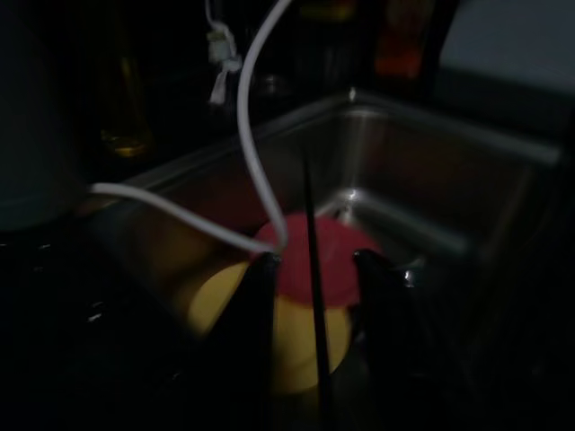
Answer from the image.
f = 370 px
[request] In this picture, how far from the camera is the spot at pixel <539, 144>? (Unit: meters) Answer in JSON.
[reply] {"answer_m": 0.505}
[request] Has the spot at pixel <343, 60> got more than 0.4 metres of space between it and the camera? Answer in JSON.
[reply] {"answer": true}
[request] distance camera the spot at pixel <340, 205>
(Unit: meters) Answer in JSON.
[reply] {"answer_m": 0.694}
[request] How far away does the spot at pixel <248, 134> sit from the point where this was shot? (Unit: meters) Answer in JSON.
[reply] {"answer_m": 0.348}
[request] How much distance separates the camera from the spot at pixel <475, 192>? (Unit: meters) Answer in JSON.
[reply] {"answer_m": 0.561}
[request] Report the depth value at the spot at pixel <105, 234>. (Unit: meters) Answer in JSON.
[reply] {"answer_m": 0.359}
